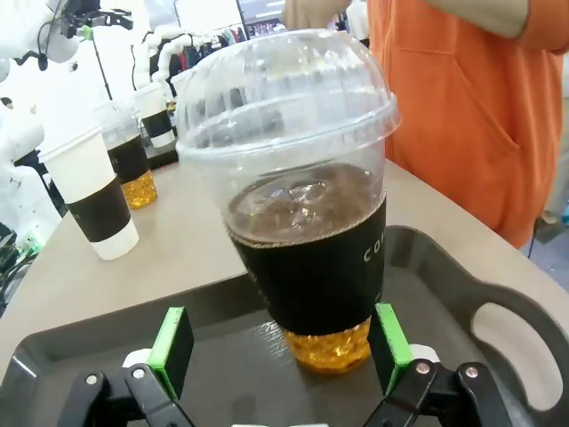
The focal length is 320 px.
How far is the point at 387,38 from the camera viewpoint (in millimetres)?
411

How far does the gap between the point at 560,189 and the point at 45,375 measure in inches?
79.10

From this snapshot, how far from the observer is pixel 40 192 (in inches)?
28.44

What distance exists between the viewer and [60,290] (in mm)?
337

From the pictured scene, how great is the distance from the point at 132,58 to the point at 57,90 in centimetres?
72.5

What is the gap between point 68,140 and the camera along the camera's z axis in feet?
0.93

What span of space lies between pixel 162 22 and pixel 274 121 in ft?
16.13

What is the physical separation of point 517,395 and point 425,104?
36.8cm

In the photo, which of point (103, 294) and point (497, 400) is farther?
point (103, 294)

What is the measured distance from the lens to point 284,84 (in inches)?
3.73

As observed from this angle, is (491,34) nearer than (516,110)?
Yes

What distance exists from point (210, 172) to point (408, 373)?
94mm

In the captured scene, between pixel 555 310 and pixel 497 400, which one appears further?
pixel 555 310

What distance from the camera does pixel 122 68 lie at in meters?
2.33

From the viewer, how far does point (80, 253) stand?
0.41 metres

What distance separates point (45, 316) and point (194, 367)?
23.4 centimetres

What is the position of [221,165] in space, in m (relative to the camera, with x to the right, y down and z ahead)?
(-0.021, -0.019, 0.104)

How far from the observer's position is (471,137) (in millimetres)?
355

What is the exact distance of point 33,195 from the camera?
0.70 metres

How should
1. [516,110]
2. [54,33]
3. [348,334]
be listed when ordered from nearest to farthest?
[348,334], [516,110], [54,33]

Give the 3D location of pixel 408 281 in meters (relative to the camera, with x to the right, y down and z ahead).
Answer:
(0.094, 0.045, 0.233)

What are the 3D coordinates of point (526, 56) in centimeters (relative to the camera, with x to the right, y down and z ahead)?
(28.7, -19.7, 26.8)

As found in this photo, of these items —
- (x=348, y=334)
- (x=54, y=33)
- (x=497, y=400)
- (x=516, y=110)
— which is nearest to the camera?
(x=497, y=400)
